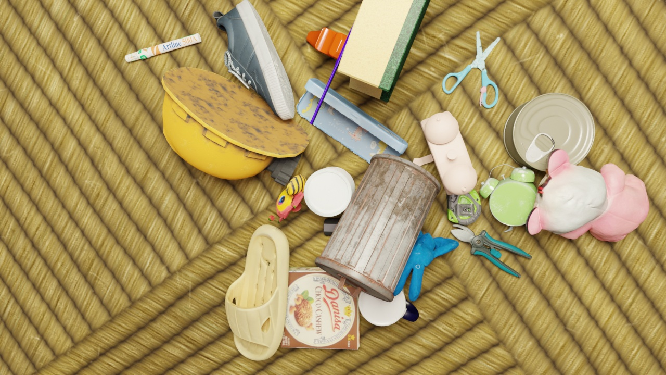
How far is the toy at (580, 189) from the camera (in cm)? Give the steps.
Edges: (531, 212), (648, 212)
Actual span parallel to the image plane ≈ 18.9 cm
Apparent span = 648 − 531 = 117 px
Focal length ≈ 480 px
Distance = focal length × actual span ÷ apparent span = 480 × 18.9 ÷ 117 = 77.5 cm
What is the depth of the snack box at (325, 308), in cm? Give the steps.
Edges: (319, 268), (319, 348)
Actual span parallel to the image plane ≈ 14.9 cm
Apparent span = 348 − 268 = 80 px
Distance = focal length × actual span ÷ apparent span = 480 × 14.9 ÷ 80 = 89.4 cm
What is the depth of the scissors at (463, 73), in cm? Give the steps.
Edges: (479, 33), (480, 106)
Actual span parallel to the image plane ≈ 12.9 cm
Apparent span = √((480 − 479)² + (106 − 33)²) = 73 px
Distance = focal length × actual span ÷ apparent span = 480 × 12.9 ÷ 73 = 84.8 cm
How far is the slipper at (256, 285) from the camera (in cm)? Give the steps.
Edges: (263, 225), (250, 359)
Actual span parallel to the image plane ≈ 23.9 cm
Apparent span = √((263 − 250)² + (359 − 225)²) = 135 px
Distance = focal length × actual span ÷ apparent span = 480 × 23.9 ÷ 135 = 85.0 cm
